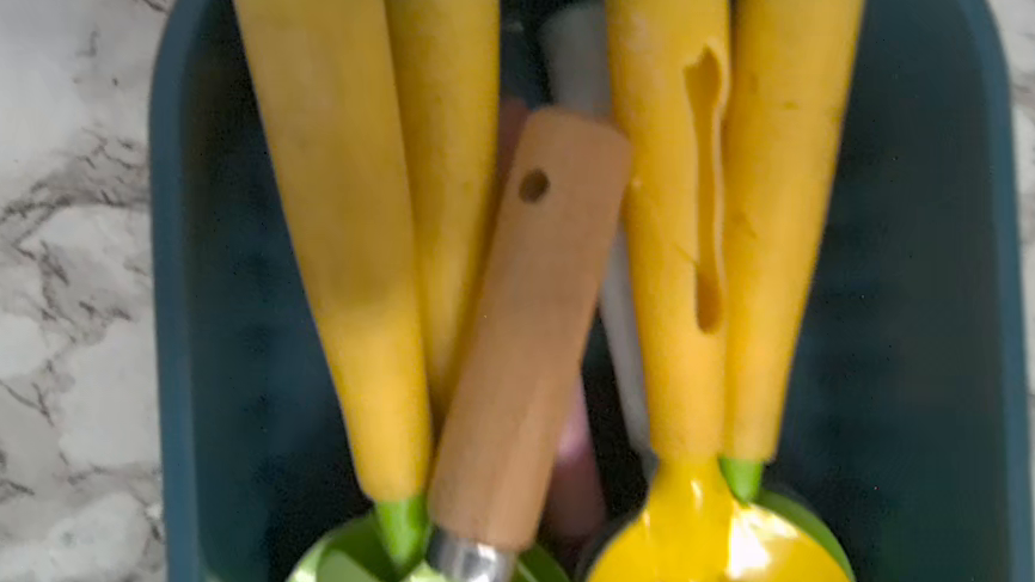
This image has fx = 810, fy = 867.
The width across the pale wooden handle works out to 2.2 centimetres.
